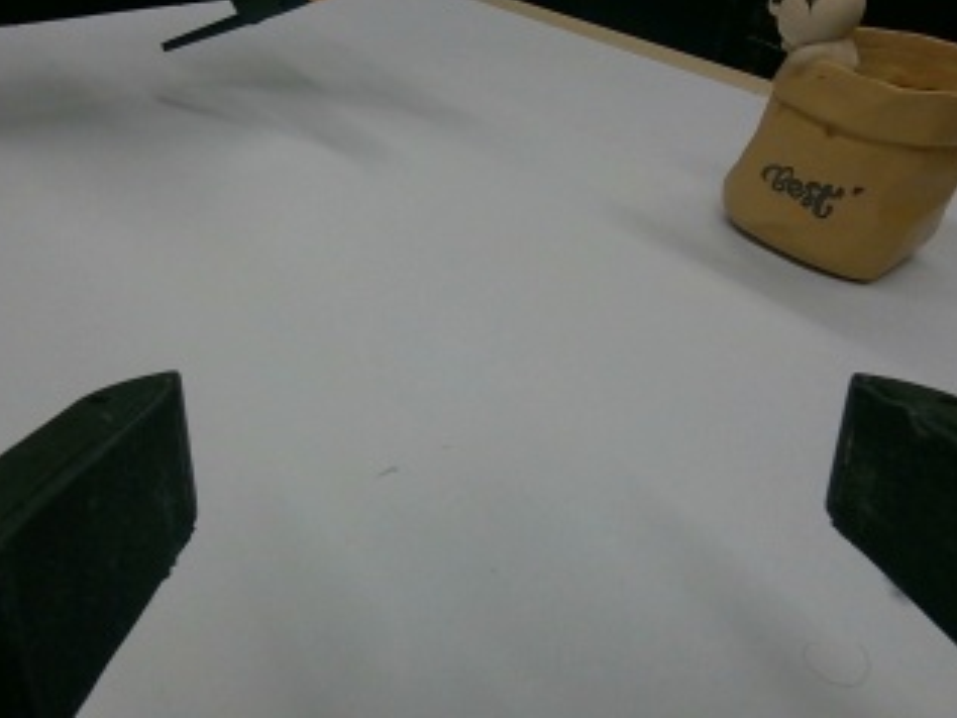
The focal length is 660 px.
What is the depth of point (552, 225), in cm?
29.7
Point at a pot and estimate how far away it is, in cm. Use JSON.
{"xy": [861, 149], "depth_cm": 23.7}
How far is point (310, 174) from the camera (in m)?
0.330
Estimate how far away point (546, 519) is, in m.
0.176
